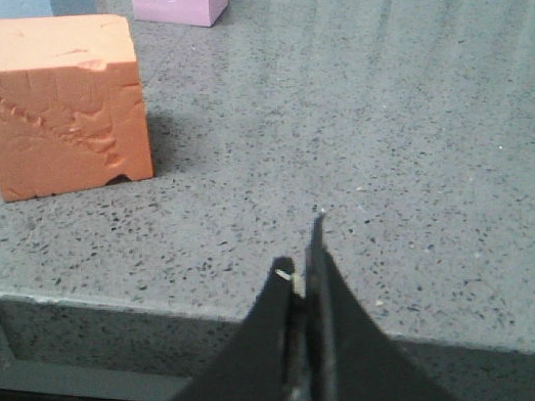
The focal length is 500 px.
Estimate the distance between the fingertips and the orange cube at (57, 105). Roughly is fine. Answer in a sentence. The gap between the jaw tips and the orange cube at (57, 105) is about 141 millimetres.
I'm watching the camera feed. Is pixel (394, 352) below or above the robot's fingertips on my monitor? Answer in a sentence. In the photo, pixel (394, 352) is below the robot's fingertips.
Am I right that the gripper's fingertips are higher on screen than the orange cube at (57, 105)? No.
